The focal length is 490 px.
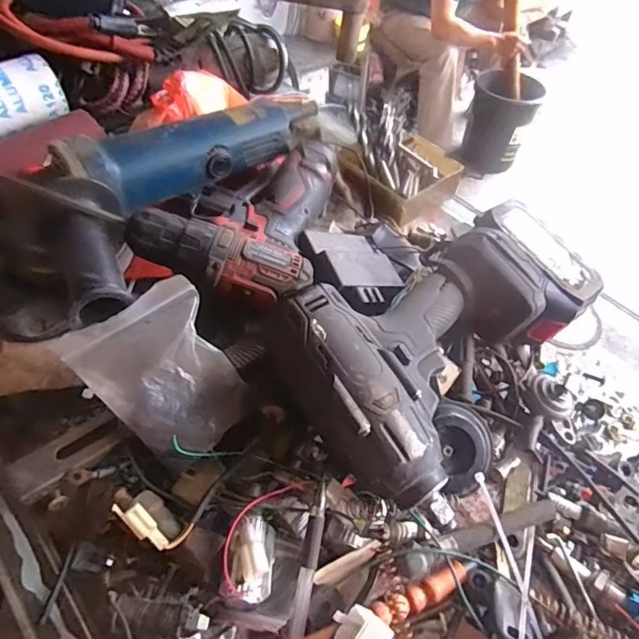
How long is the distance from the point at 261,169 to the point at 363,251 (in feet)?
0.522

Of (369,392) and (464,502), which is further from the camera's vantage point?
(464,502)

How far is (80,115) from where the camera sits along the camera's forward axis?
514 mm

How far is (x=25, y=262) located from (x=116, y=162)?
115mm

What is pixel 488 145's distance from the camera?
7.309 ft

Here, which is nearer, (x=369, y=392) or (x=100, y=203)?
(x=369, y=392)

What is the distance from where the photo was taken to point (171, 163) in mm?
426

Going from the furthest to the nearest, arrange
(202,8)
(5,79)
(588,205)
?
(588,205) → (202,8) → (5,79)

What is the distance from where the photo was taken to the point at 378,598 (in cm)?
29.9

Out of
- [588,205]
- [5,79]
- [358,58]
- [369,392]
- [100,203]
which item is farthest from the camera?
[588,205]

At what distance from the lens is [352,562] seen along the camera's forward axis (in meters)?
0.308

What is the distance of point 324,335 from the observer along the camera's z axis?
0.316 metres

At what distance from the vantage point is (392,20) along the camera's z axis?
2.165 meters

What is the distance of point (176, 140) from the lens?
0.431m

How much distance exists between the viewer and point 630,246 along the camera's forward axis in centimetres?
218.0

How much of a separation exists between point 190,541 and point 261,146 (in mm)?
345

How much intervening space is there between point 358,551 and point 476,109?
7.691 feet

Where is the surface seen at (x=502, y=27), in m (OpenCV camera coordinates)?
(0.824, -1.320, 2.219)

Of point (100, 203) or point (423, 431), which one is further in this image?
point (100, 203)

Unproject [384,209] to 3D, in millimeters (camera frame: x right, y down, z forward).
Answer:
(68, -116, 520)

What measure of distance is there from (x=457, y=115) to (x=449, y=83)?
477 mm

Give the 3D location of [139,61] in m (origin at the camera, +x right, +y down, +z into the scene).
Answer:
(-0.214, -0.308, 0.586)

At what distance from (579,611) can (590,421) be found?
14.8 centimetres
